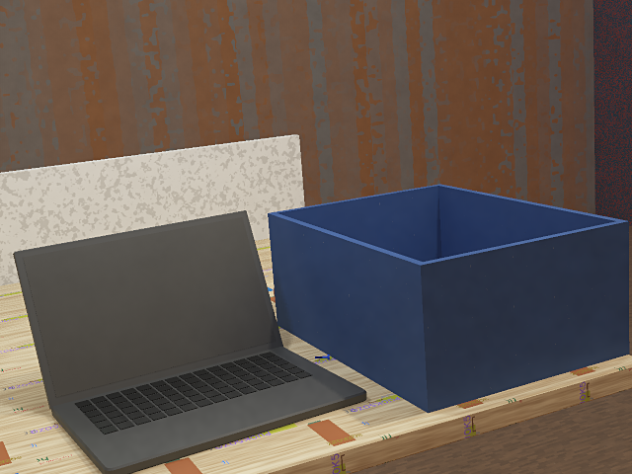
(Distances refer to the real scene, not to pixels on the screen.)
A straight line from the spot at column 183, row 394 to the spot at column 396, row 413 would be 25.8 cm long.
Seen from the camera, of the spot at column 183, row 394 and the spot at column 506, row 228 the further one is the spot at column 506, row 228.
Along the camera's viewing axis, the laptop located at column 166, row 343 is 119.5 cm out.
